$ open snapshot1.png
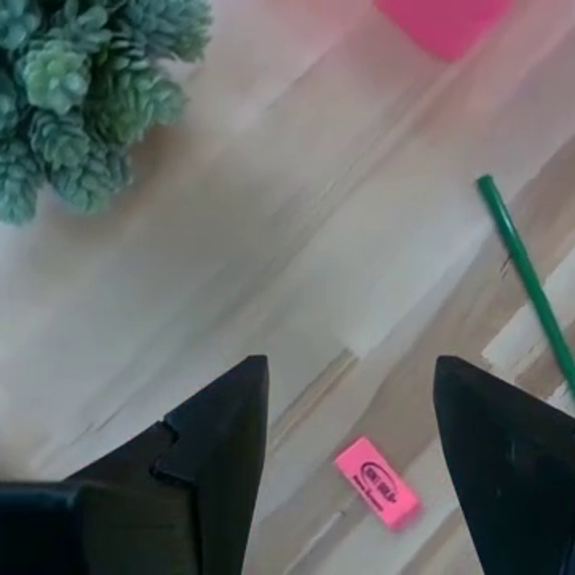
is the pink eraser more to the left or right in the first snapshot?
right
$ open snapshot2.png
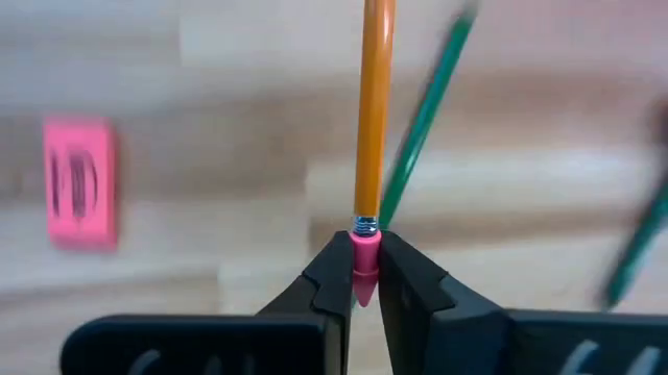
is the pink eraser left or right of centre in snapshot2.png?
left
